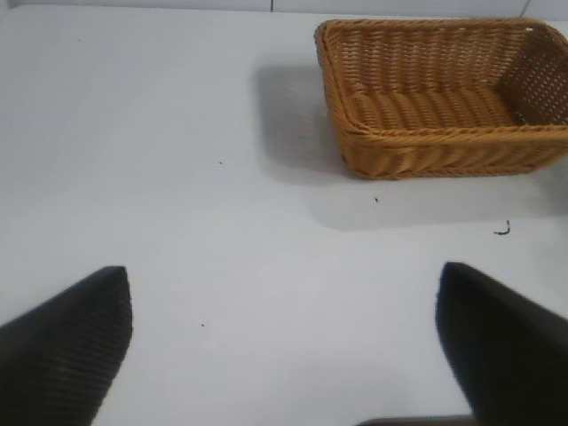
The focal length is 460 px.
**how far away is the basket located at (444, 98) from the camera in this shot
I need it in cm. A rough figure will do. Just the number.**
51

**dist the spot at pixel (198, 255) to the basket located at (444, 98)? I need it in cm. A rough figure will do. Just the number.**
33

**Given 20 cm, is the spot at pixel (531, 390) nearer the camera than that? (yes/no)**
yes

